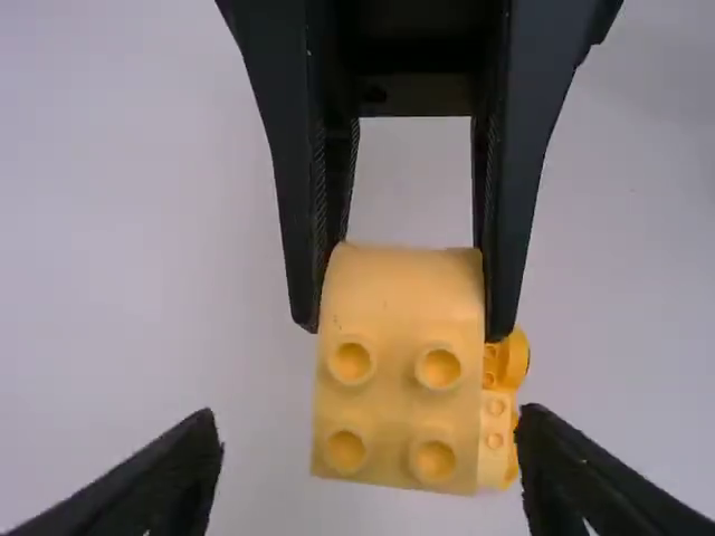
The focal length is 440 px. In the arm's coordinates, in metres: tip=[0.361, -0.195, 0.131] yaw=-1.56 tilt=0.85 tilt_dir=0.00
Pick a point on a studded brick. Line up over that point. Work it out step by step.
Studded brick: pixel (394, 407)
Spot straight below the gripper: (369, 430)
Offset right in the image ≈ 0.004 m
Offset up in the image ≈ 0.003 m
Image right, in the arm's axes = (cos(yaw), sin(yaw)) = (cos(-1.56), sin(-1.56)) = (0.011, -1.000)
Image up, in the arm's axes = (-sin(yaw), cos(yaw)) = (1.000, 0.011)
Move = offset right * image right + offset up * image up = 0.004 * (0.011, -1.000) + 0.003 * (1.000, 0.011) = (0.003, -0.004) m
New position = tip + move = (0.361, -0.195) + (0.003, -0.004) = (0.364, -0.199) m
Distance to move = sqrt(0.003^2 + (-0.004)^2) = 0.005 m
Lined up already (within 0.02 m)? 0.005 < 0.02, so yes
